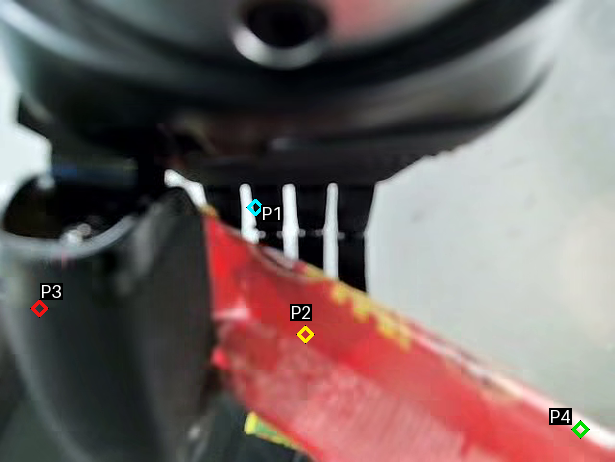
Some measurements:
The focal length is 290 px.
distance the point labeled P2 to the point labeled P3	5.7 cm.
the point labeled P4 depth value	7.8 cm.
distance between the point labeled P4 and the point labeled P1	11.5 cm.
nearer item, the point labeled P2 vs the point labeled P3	The point labeled P3.
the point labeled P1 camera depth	10.1 cm.
